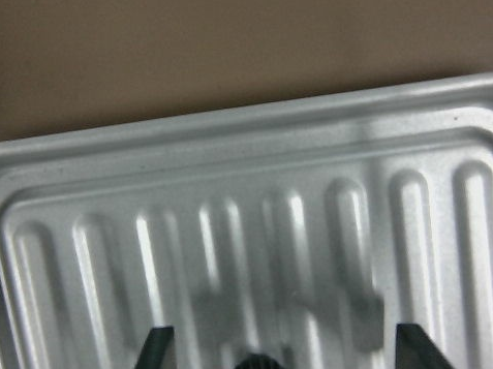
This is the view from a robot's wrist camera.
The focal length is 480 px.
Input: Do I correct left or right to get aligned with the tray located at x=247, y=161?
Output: Left
